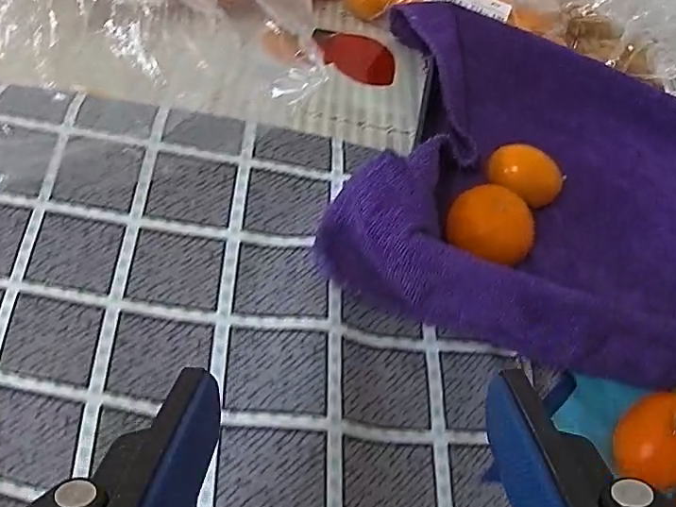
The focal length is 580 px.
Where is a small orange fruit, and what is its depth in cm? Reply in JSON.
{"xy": [491, 222], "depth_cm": 23.9}
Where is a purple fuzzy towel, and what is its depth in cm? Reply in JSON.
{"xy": [643, 286], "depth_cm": 27.4}
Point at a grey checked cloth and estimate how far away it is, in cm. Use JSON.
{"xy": [3, 274], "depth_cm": 19.8}
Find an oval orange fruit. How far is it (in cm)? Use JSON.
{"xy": [658, 444], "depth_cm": 19.2}
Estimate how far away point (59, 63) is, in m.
0.25
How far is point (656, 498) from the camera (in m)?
0.07
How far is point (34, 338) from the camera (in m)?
0.19
